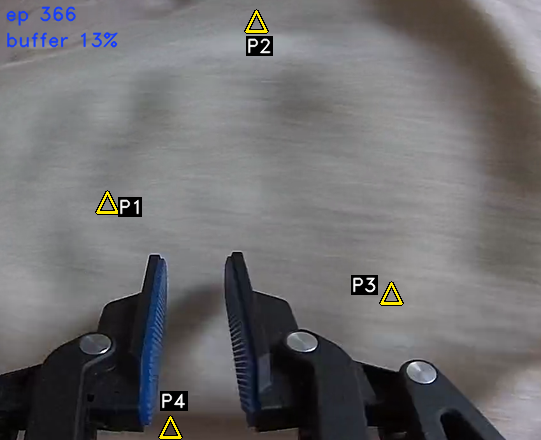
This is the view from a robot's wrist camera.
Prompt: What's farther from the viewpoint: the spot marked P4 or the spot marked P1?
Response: spot marked P1

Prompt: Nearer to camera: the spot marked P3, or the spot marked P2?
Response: spot marked P3

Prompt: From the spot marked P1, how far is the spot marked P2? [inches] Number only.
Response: 6

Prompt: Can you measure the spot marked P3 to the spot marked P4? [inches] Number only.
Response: 4

